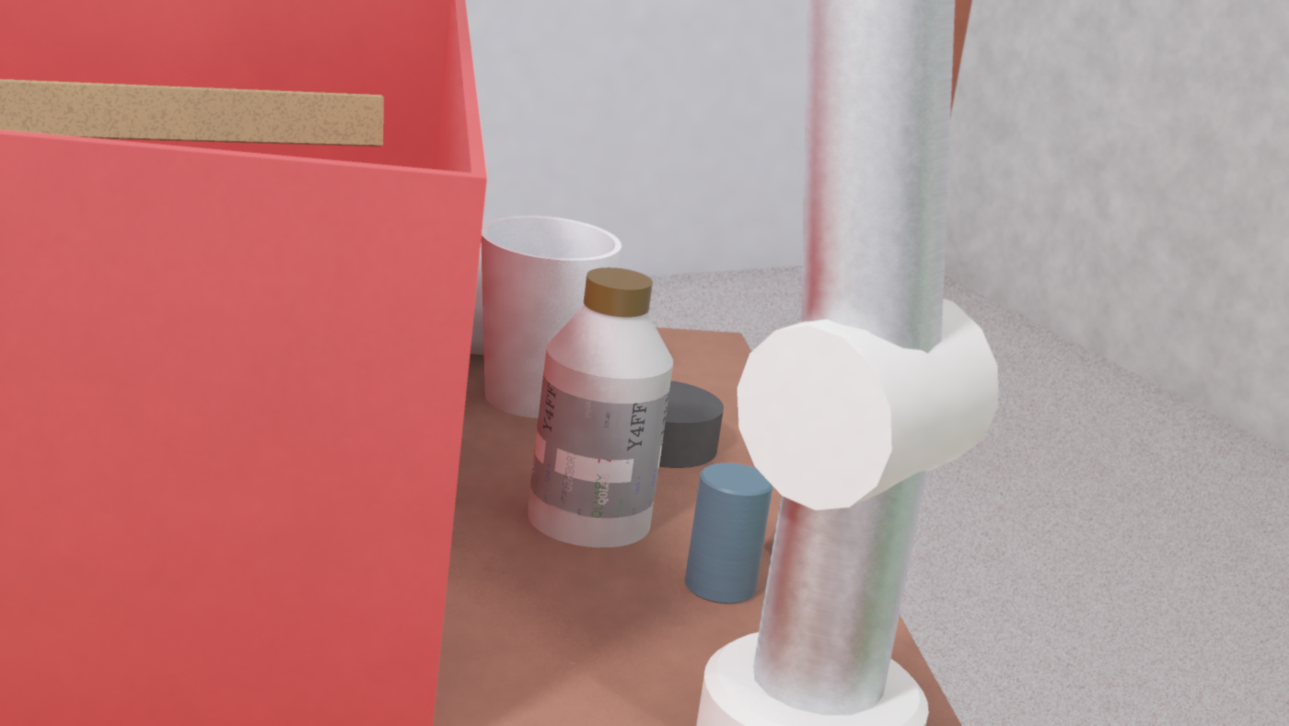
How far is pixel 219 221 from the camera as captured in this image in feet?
1.975

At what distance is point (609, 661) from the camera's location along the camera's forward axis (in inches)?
30.29

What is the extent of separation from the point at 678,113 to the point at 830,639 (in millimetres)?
3233

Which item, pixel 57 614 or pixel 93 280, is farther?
pixel 57 614

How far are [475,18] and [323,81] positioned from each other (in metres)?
2.597

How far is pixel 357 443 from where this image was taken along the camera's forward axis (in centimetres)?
63.5

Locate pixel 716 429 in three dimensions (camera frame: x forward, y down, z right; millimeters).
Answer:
(968, 34, 37)

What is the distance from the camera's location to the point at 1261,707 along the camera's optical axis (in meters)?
2.552

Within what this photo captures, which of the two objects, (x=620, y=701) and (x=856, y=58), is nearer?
(x=856, y=58)

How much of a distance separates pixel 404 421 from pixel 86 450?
0.105 m

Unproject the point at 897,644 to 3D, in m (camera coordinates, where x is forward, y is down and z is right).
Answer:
(0.814, 0.121, 0.109)

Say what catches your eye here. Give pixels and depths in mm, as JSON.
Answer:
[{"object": "bottle", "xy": [601, 416], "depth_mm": 841}, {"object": "cylinder", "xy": [727, 532], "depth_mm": 815}]

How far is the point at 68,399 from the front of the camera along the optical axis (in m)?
0.618

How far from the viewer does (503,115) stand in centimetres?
363.8

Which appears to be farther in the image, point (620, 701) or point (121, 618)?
point (620, 701)

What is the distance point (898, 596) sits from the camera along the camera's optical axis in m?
0.680

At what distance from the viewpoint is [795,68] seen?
3.960 meters

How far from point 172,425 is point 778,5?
132.51 inches
